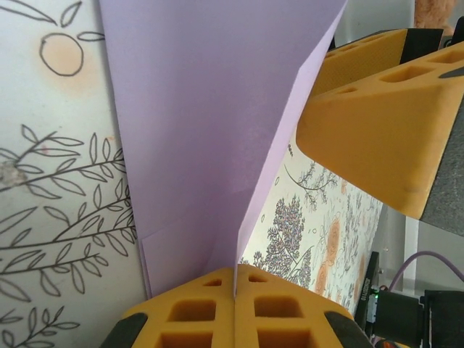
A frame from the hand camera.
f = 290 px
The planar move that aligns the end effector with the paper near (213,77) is 0.2in to the left and 2.5in up.
